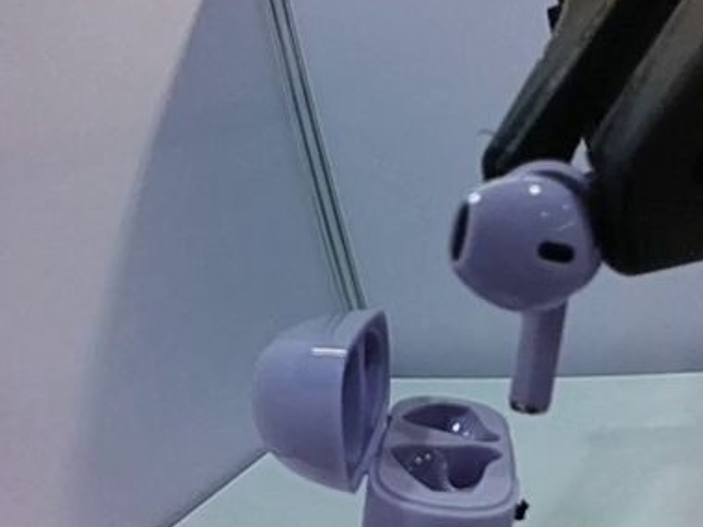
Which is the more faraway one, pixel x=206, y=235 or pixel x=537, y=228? Pixel x=206, y=235
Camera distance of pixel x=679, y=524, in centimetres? 50.7 cm
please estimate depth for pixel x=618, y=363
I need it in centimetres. 89.5 cm
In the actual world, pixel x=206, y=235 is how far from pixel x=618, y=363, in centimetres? 64.5 cm
